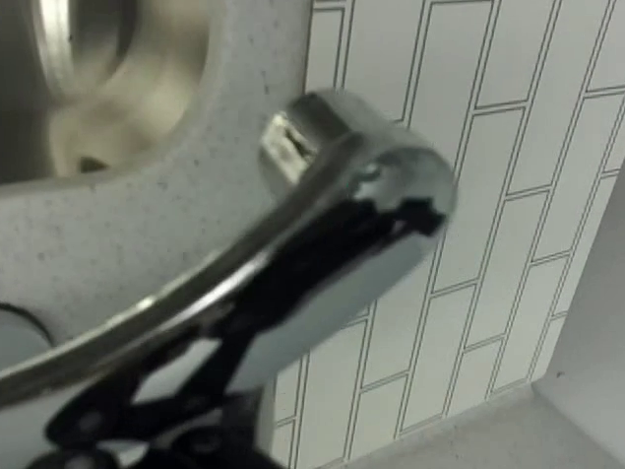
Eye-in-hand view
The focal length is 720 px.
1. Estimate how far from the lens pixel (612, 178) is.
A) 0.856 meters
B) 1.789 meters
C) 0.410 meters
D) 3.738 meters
C)
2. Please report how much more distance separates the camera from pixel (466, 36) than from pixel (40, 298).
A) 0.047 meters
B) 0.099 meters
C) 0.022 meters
A)
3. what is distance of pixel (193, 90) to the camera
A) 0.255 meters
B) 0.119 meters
A)
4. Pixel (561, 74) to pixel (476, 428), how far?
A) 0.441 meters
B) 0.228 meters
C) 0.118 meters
B)
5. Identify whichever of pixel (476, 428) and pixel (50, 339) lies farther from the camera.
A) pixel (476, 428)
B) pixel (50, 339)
A)
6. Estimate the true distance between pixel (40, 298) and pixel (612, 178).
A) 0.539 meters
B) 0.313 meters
B)
